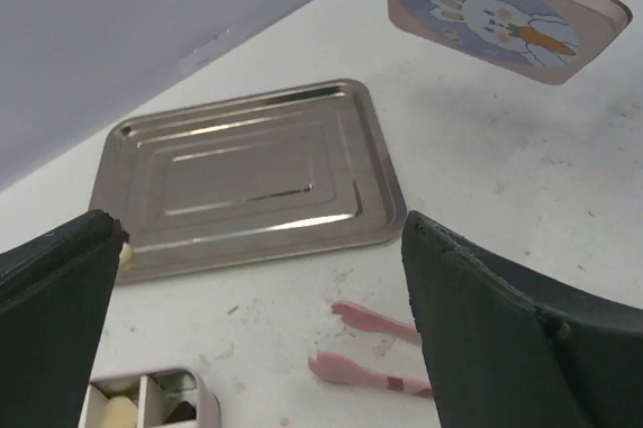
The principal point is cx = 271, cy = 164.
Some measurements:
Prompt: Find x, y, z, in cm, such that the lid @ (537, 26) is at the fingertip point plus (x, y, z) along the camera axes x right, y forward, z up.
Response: (20.1, 20.5, 11.8)

